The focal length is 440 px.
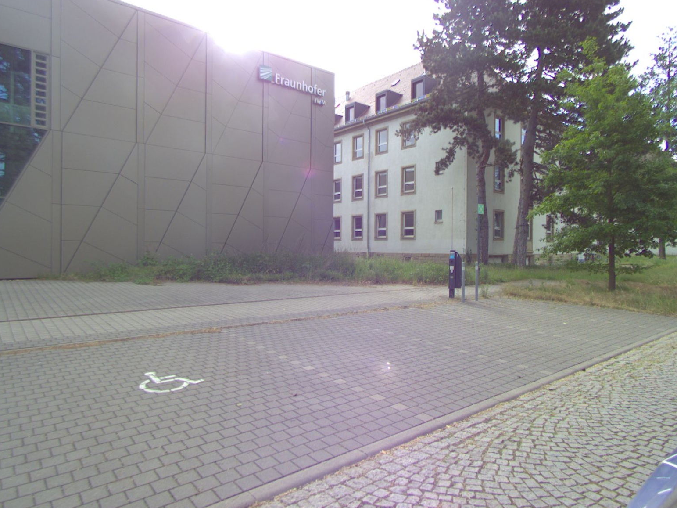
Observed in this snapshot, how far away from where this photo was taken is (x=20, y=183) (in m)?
13.9

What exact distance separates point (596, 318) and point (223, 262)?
38.2 feet

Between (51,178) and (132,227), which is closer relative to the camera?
(51,178)

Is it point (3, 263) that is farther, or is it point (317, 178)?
point (317, 178)

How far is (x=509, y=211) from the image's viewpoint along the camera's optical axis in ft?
110

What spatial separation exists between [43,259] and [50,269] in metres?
0.38

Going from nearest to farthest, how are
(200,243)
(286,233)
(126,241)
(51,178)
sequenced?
(51,178) < (126,241) < (200,243) < (286,233)

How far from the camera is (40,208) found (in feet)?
47.0

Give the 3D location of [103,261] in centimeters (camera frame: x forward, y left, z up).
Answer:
(1559, 853, -24)

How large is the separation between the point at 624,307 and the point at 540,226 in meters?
26.8

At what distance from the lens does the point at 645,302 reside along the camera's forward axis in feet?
39.2

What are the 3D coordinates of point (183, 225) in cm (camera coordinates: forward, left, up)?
(1746, 627, 114)

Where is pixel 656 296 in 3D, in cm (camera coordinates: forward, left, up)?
(1198, -854, -109)

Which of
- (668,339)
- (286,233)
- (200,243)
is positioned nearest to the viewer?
(668,339)

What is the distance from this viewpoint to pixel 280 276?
52.2 ft

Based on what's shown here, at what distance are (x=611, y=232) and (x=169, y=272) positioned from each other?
590 inches

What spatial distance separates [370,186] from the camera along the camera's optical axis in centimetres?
3722

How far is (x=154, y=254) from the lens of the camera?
16658 mm

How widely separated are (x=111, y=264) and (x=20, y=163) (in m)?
4.25

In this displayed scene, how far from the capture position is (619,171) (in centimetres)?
1448

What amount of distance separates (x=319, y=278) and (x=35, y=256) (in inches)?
380

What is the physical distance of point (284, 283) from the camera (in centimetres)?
1478

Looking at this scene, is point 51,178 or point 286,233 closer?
point 51,178
